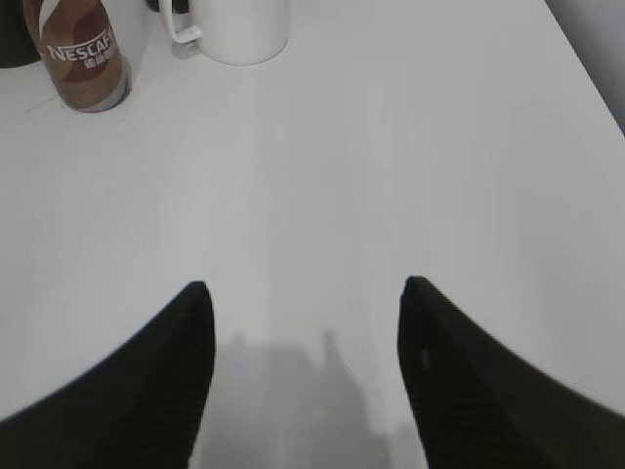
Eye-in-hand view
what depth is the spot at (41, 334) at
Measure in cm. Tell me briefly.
The depth of the spot at (41, 334) is 28.3 centimeters.
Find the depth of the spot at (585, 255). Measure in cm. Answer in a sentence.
Along the camera's viewing axis, the spot at (585, 255) is 32.7 centimeters out.
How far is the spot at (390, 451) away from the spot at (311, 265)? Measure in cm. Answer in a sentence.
In the real scene, the spot at (390, 451) and the spot at (311, 265) are separated by 11.8 centimeters, point to point.
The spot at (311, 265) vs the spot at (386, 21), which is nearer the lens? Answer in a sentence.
Depth-wise, of the spot at (311, 265) and the spot at (386, 21), the nearer is the spot at (311, 265).
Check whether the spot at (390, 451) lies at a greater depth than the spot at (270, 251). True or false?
false
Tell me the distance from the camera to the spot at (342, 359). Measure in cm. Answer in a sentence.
Along the camera's viewing axis, the spot at (342, 359) is 28.0 centimeters out.
